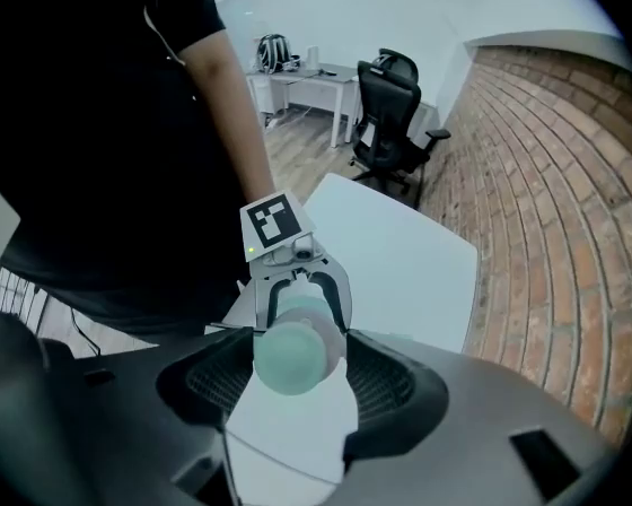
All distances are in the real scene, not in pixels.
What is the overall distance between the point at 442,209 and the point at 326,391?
1.077 m

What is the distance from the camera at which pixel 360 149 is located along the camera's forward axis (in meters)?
1.173

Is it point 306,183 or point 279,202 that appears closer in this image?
point 279,202

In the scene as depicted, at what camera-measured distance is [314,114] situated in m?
2.090

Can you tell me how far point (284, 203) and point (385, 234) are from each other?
38.9cm

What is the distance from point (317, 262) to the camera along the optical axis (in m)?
0.209

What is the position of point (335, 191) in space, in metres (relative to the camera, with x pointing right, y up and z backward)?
(0.067, 0.203, -0.548)

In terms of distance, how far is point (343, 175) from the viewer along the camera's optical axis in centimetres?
157.4

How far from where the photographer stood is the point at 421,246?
0.481 meters

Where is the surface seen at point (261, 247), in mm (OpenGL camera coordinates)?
(-61, 5, -184)

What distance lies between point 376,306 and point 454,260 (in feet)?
1.023

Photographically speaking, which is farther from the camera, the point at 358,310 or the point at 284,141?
the point at 284,141

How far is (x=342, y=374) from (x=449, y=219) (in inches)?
34.70

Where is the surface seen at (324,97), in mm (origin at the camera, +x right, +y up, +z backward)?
(161, 2136, -1869)

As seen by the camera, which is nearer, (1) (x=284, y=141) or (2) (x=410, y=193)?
(2) (x=410, y=193)

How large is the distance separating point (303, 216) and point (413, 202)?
1.579m

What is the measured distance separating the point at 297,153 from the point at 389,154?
1046mm

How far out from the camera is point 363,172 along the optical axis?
147.8 cm

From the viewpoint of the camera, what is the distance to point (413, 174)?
62.58 inches

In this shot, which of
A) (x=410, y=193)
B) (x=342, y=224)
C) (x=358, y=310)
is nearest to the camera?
(x=358, y=310)

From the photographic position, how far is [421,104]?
1141 mm

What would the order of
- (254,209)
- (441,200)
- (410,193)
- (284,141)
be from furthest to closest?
(284,141), (410,193), (441,200), (254,209)

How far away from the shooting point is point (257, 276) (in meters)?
0.198
